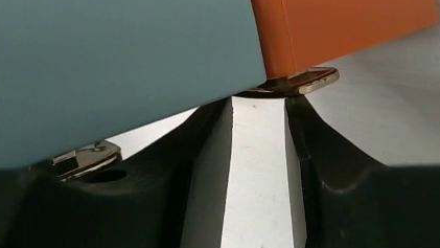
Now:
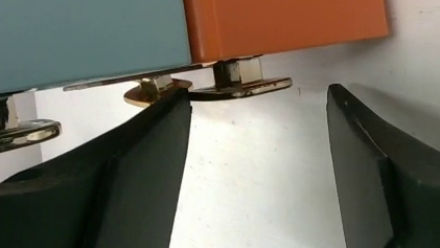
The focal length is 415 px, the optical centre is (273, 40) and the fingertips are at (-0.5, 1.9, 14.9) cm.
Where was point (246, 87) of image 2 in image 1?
[296, 85]
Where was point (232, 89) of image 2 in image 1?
[283, 87]
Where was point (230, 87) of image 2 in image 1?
[280, 85]
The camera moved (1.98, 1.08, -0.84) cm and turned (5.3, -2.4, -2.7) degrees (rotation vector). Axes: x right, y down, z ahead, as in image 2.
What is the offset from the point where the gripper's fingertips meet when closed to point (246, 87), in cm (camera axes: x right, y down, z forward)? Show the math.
Same point in image 1: (296, 85)
Lens distortion: small
Without the rotation = (296, 85) rotated by (-5.3, 2.4, 2.7) degrees = (311, 126)
Shift in x = 311 − 246 = 65 px
Pixels from centre = 311 − 273 = 38 px
Depth = (focal length × move right − pixels from centre × move ahead) / shift = (415 × 1.98 − 38 × (-0.84)) / 65 = (821.7 − (-31.92)) / 65 = 853.62 / 65 = 13.1 cm
Right of the camera = (x − centre x) × depth / focal length = (246 − 273) × 13.1 / 415 = -0.9 cm
Down from the camera = (y − centre y) × depth / focal length = (87 − 40) × 13.1 / 415 = 1.5 cm
From the fingertips = (right, down, depth) − fingertips = (-0.9, 1.5, 13.1) − (-0.5, 1.9, 14.9) = (-0.4, -0.4, -1.8) cm
Would closing now pinch that exact spot? maybe
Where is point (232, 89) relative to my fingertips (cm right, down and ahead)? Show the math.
Same point in image 1: (283, 87)
Lens distortion: small
Without the rotation = (283, 87) rotated by (-5.3, 2.4, 2.7) degrees = (298, 127)
Shift in x = 298 − 232 = 66 px
Pixels from centre = 298 − 273 = 25 px
Depth = (focal length × move right − pixels from centre × move ahead) / shift = (415 × 1.98 − 25 × (-0.84)) / 66 = (821.7 − (-21)) / 66 = 842.7 / 66 = 12.8 cm
Right of the camera = (x − centre x) × depth / focal length = (232 − 273) × 12.8 / 415 = -1.3 cm
Down from the camera = (y − centre y) × depth / focal length = (89 − 40) × 12.8 / 415 = 1.5 cm
From the fingertips = (right, down, depth) − fingertips = (-1.3, 1.5, 12.8) − (-0.5, 1.9, 14.9) = (-0.8, -0.4, -2.1) cm
Would closing now pinch that exact spot? no
